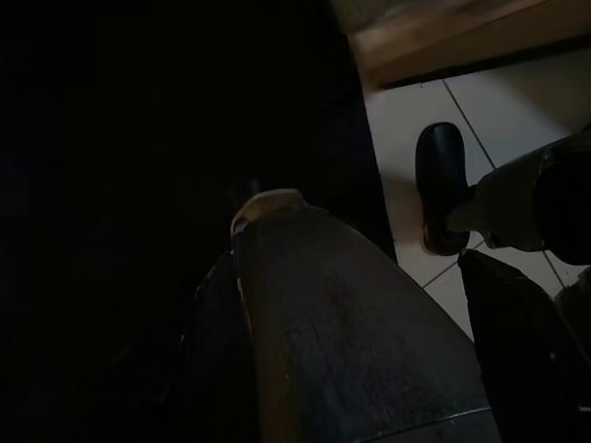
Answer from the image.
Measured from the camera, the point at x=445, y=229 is 616 millimeters away.
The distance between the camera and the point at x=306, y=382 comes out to 114 millimeters.
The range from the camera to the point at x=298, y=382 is 115 millimeters.
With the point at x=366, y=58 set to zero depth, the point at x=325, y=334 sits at -455 millimeters.
